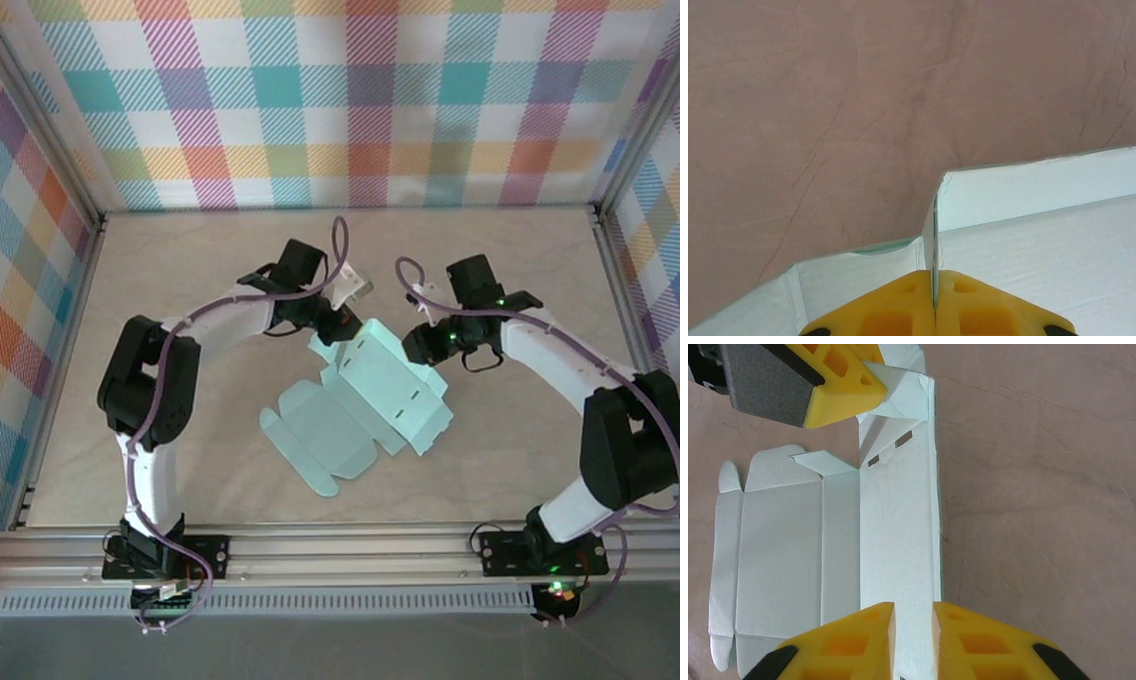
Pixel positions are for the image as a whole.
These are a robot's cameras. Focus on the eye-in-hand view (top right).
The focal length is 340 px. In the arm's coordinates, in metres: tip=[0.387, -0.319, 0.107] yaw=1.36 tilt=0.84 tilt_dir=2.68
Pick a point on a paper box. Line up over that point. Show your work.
Paper box: pixel (1068, 239)
Going straight down, the gripper lands at: (890, 288)
Gap right in the image ~ 0.066 m
Gap up in the image ~ 0.018 m
Image right, in the arm's axes = (cos(yaw), sin(yaw)) = (cos(1.36), sin(1.36)) = (0.209, 0.978)
Image up, in the arm's axes = (-sin(yaw), cos(yaw)) = (-0.978, 0.209)
Move = gap right * image right + gap up * image up = 0.066 * (0.209, 0.978) + 0.018 * (-0.978, 0.209) = (-0.004, 0.068) m
Goal = tip + move = (0.387, -0.319) + (-0.004, 0.068) = (0.383, -0.251) m
Length of the move = sqrt((-0.004)**2 + 0.068**2) = 0.068 m
Lined up before the move (within 0.02 m)? 0.068 >= 0.02, so no
